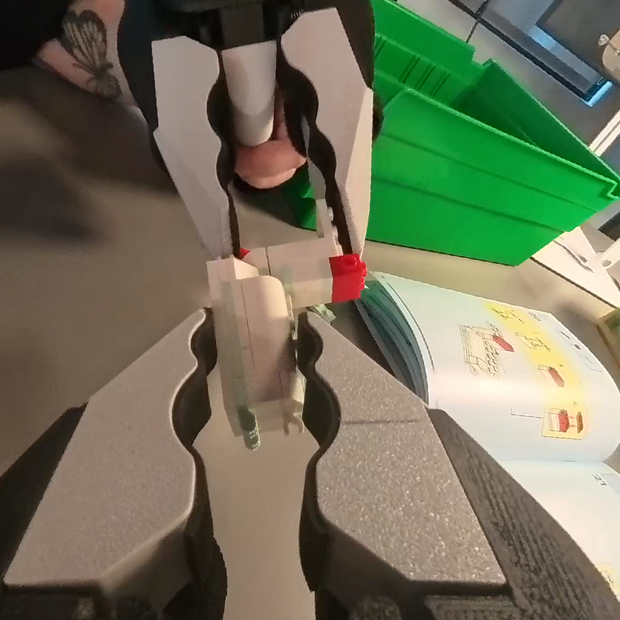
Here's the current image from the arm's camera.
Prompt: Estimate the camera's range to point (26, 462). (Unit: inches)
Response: Approx. 2.9 in.

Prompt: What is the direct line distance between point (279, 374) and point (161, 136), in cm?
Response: Approx. 9.9 cm.

